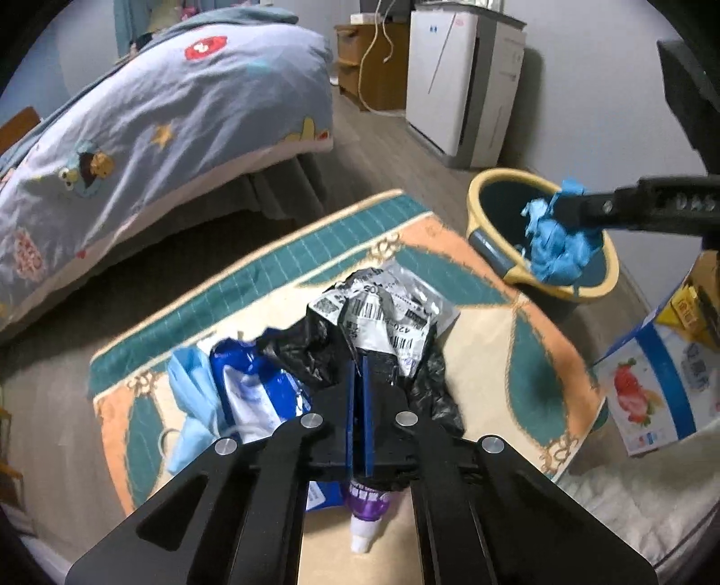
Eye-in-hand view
Would you say the blue-white wrapper @ 257,390 is behind the wooden cabinet @ 368,62, depth-wise, from the camera's view?
no

Would you say the patterned mat @ 478,315 is behind the glove @ 558,242, depth-wise, from the camera's view?
yes

Would you say the cartoon quilt @ 147,134 is behind the white appliance @ 464,76, depth-wise, from the camera's view?
no

Would you say pixel 338,73 is behind the purple tube @ 366,512, depth-wise, from the camera's view?
yes

Would you say pixel 353,249 is behind pixel 376,128, depth-wise, from the camera's view?
no

Would you say pixel 510,232 is behind pixel 170,245, depth-wise, from the camera's view?
no

